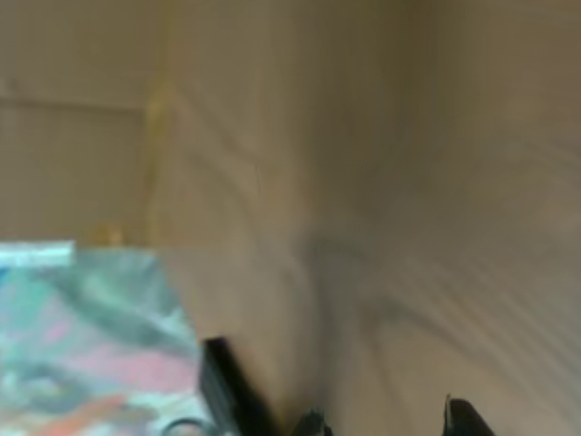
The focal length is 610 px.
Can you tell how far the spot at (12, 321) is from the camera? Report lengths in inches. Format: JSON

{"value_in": 37}

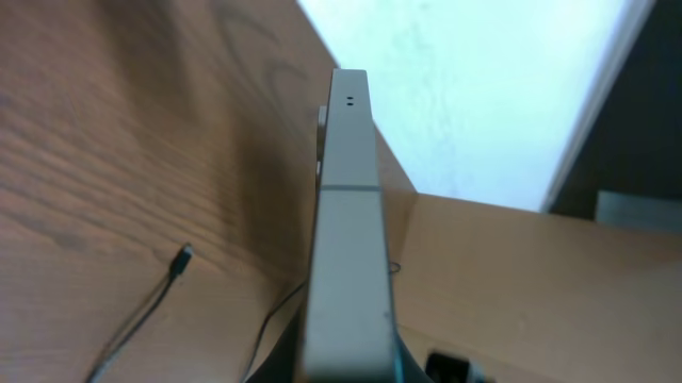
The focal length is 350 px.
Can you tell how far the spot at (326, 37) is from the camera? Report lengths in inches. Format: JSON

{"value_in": 20}

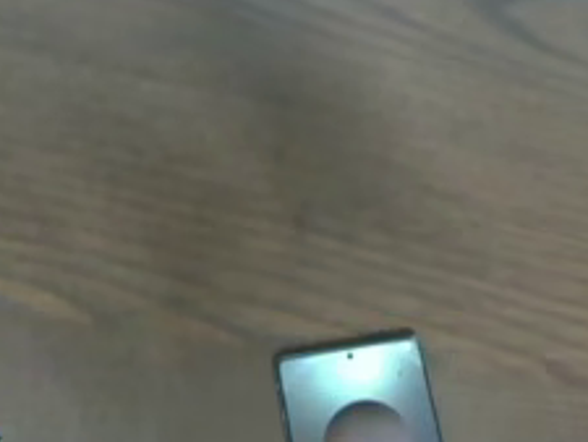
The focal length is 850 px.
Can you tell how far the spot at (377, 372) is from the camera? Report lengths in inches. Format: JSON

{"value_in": 17}

